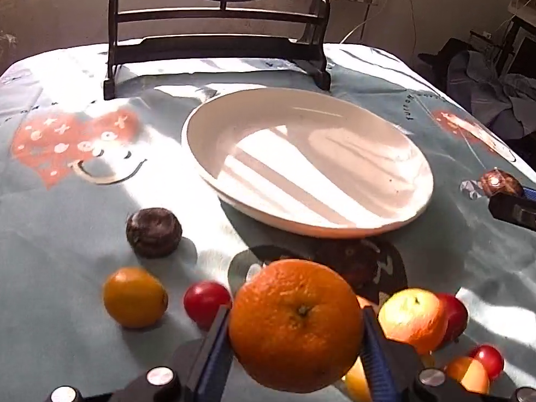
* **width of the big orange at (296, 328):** 4.3 cm
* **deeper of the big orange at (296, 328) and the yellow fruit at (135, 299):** the yellow fruit
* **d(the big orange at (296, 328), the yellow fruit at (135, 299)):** 12.6 cm
